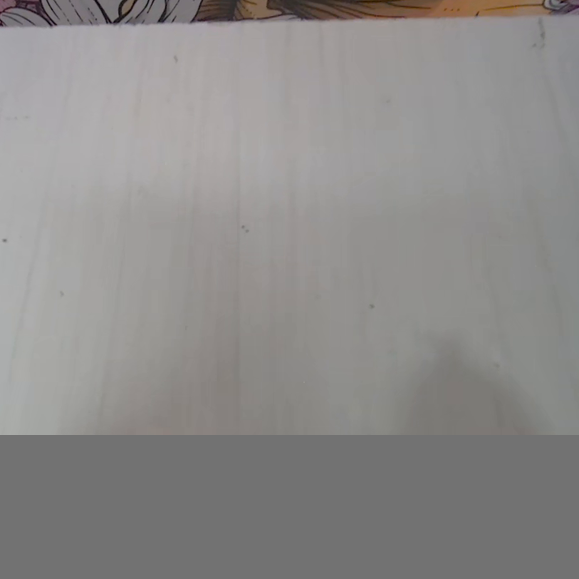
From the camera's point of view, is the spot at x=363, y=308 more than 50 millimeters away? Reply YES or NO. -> YES.
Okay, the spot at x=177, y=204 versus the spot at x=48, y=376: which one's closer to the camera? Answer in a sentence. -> Looking at the spot at x=177, y=204 and the spot at x=48, y=376, the camera sits closer to the spot at x=48, y=376.
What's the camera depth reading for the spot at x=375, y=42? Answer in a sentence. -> Looking through the camera, the spot at x=375, y=42 is about 179 millimeters away.
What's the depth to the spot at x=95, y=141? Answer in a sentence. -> The depth at the spot at x=95, y=141 is 143 millimeters.
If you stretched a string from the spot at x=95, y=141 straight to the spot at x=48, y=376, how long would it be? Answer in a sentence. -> Going straight from the spot at x=95, y=141 to the spot at x=48, y=376 covers 70 millimeters.
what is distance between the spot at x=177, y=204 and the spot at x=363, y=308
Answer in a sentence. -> The distance of the spot at x=177, y=204 from the spot at x=363, y=308 is about 55 millimeters.
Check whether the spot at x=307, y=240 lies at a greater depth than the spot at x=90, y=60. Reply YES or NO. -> NO.
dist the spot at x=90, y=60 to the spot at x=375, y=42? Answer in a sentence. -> A straight line from the spot at x=90, y=60 to the spot at x=375, y=42 would be 92 millimeters long.
